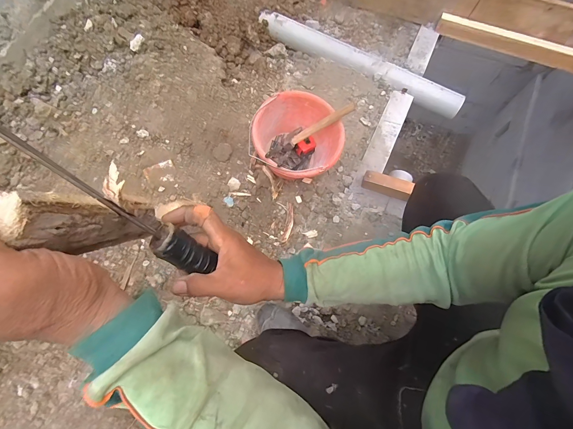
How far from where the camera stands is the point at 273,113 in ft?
2.670

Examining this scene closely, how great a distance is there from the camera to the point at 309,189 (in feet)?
2.891

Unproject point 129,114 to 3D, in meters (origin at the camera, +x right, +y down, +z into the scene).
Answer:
(-0.427, -0.272, 0.789)

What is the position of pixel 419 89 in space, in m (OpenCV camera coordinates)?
(0.449, -0.423, 0.982)

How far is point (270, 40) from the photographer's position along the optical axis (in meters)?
1.033

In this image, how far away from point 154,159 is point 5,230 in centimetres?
64.5

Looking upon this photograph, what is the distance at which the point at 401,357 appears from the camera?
0.432 metres

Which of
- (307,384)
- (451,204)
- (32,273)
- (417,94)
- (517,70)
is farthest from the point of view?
(517,70)

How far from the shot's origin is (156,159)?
0.766 meters

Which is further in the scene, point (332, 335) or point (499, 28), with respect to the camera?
point (499, 28)

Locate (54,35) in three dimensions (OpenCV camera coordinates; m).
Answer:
(-0.644, -0.499, 0.808)

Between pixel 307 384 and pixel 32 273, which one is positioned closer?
pixel 32 273

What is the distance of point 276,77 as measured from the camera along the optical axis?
1011 mm

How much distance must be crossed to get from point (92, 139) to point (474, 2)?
125.9 cm

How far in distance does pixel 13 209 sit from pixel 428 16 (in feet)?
4.305

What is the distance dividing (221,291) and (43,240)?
17.0 centimetres

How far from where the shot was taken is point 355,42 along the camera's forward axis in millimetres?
1058

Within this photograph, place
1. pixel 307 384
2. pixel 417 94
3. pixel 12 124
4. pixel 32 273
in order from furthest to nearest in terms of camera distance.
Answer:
pixel 417 94, pixel 12 124, pixel 307 384, pixel 32 273

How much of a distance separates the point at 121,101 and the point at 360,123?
711 mm

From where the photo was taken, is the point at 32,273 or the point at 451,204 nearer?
the point at 32,273

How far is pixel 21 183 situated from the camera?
0.695m

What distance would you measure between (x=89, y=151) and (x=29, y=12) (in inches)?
16.44

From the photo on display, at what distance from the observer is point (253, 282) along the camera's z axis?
334 millimetres
